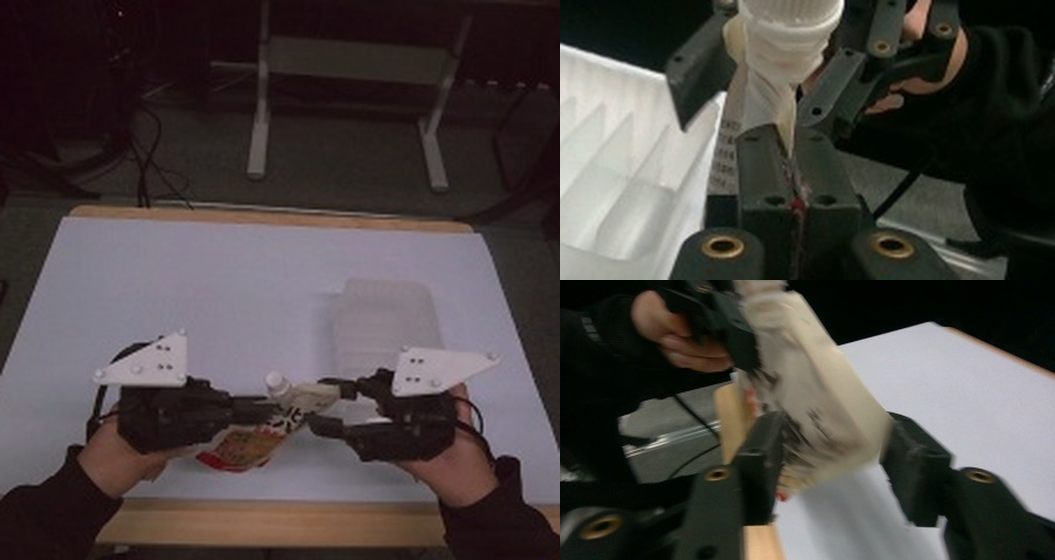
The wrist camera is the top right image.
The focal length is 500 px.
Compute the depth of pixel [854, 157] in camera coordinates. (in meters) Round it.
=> About 1.45 metres from the camera.
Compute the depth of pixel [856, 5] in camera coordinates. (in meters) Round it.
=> About 0.21 metres from the camera.
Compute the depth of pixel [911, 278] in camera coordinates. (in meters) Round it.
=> About 0.07 metres from the camera.
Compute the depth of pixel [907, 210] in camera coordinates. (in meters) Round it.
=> About 1.58 metres from the camera.
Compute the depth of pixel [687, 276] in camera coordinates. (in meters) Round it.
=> About 0.06 metres from the camera.
